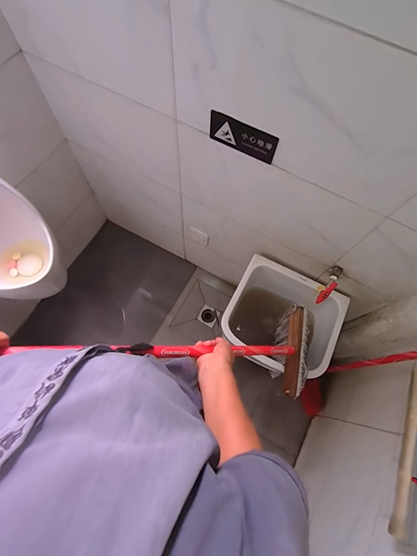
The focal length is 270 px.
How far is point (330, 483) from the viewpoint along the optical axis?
2.930ft

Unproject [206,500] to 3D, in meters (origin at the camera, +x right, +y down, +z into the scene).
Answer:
(-0.001, 0.163, 0.197)

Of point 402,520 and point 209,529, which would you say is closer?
point 209,529

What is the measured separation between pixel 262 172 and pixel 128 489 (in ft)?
2.396

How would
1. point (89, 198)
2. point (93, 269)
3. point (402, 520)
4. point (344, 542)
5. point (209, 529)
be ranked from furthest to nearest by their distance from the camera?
1. point (93, 269)
2. point (89, 198)
3. point (344, 542)
4. point (402, 520)
5. point (209, 529)

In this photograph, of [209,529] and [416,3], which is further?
[416,3]

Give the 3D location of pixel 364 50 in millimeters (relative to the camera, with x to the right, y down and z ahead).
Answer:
(255, -371, 455)

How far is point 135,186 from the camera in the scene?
1.155 meters

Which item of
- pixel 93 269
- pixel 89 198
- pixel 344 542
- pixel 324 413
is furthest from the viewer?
pixel 93 269

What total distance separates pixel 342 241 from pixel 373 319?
356 mm

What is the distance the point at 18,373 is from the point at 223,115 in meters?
0.660

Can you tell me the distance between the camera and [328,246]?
2.722 feet

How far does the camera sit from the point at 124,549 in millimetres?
150

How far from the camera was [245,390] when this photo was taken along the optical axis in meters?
1.284

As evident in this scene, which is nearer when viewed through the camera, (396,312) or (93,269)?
(396,312)

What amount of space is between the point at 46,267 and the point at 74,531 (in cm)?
90.2

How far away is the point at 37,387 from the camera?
254 millimetres

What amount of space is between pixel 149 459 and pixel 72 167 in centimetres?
118.2

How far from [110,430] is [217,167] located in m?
0.749

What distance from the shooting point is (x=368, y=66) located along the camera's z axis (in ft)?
1.535

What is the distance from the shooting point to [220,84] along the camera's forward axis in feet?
1.976

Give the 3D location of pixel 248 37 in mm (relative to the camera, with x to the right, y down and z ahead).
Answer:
(73, -431, 502)

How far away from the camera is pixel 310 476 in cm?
99.8
